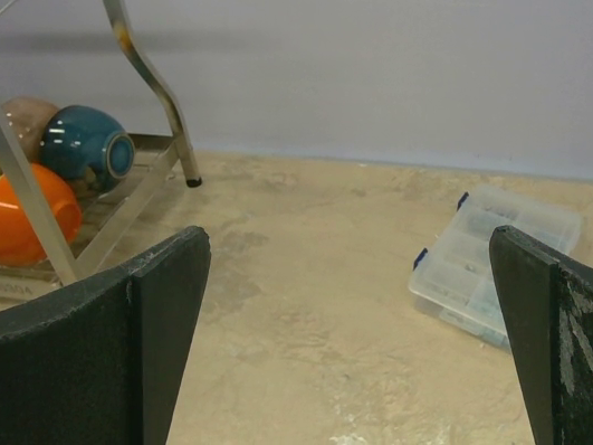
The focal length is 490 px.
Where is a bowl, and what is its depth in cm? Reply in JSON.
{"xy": [86, 153], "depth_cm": 58.7}
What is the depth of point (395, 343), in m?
0.50
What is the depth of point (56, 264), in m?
0.46
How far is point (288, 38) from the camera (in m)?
0.70
